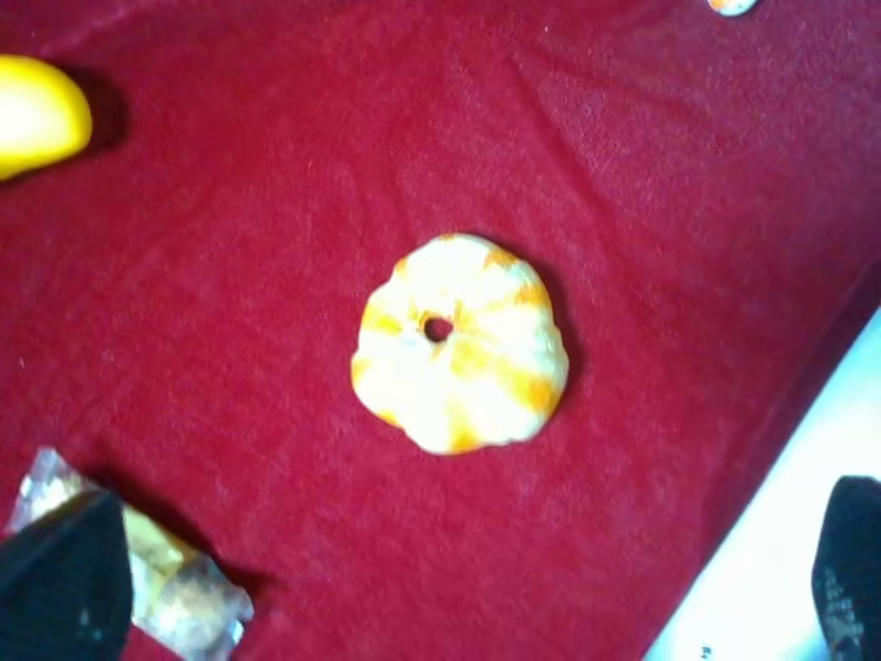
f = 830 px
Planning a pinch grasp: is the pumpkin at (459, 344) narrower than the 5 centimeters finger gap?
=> No
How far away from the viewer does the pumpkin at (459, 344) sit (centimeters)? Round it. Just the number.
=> 41
